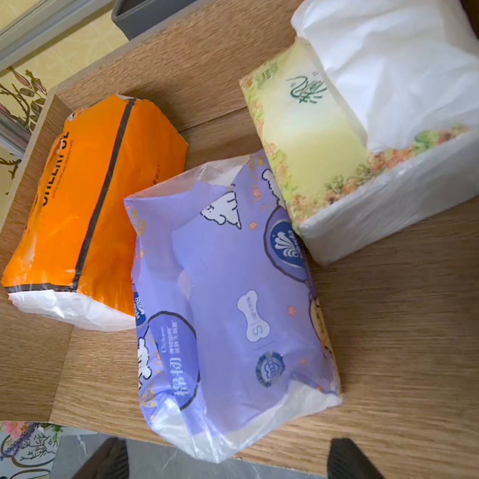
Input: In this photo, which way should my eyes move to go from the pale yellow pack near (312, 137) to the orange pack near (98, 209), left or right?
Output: left
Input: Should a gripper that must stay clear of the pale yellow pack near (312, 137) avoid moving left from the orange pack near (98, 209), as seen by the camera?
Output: no
